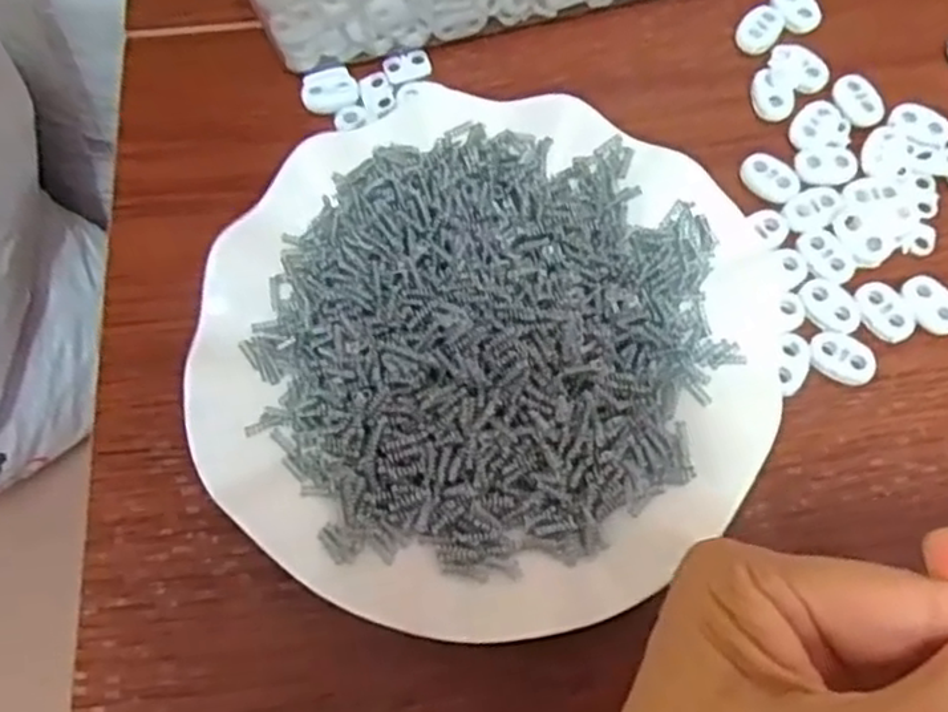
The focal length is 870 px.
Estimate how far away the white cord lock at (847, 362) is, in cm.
29.8
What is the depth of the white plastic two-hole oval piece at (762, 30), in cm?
34.8
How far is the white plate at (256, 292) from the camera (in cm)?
29.4
